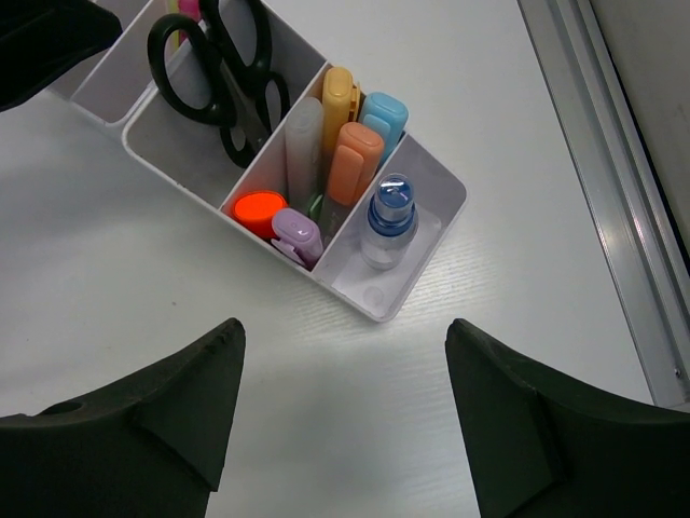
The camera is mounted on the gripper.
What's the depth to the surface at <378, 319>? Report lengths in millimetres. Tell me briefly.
Along the camera's viewing axis, the surface at <378, 319> is 271 mm out.
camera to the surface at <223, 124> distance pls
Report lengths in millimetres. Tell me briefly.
The estimated depth of the surface at <223, 124> from the camera is 211 mm.
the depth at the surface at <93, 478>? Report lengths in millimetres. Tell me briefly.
Relative to the camera, the surface at <93, 478> sits at a depth of 60 mm.
